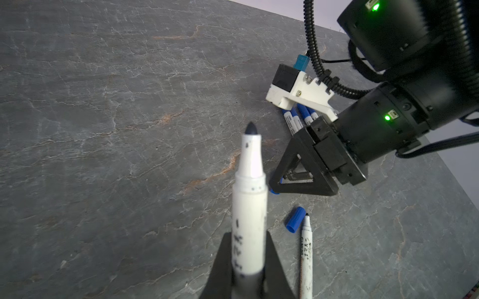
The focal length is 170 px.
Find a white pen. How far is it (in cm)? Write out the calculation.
Pixel: (250, 189)
Edges: (232, 210), (266, 211)
Size in the image = sqrt((266 - 232)^2 + (211 - 210)^2) = 34 px
True size ≈ 1.3 cm
Distance = focal length * true size / size in the image = 170 * 1.3 / 34 = 6.5 cm
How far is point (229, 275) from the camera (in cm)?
6.2
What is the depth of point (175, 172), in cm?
21.7
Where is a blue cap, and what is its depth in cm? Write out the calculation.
Pixel: (293, 224)
Edges: (289, 231), (303, 208)
Size in the image = sqrt((303 - 289)^2 + (231 - 208)^2) = 27 px
True size ≈ 3.5 cm
Distance = focal length * true size / size in the image = 170 * 3.5 / 27 = 22.0 cm
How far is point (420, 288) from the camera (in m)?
0.261
